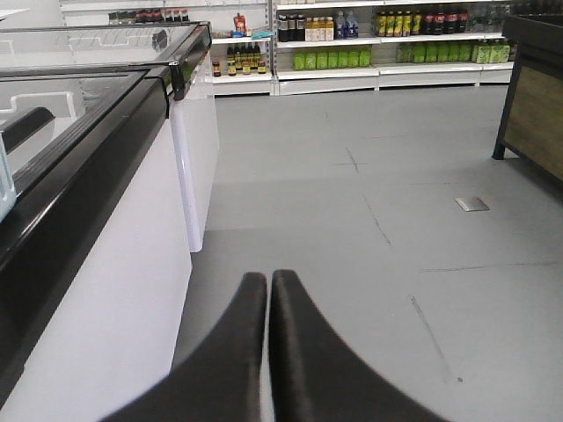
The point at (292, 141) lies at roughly 2844 millimetres from the camera.
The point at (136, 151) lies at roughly 648 millimetres from the camera.
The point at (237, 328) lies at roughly 88 millimetres from the camera.
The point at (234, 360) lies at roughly 77 millimetres from the camera.
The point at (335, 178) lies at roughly 2325 millimetres from the camera.
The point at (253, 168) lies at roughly 2485 millimetres from the camera.
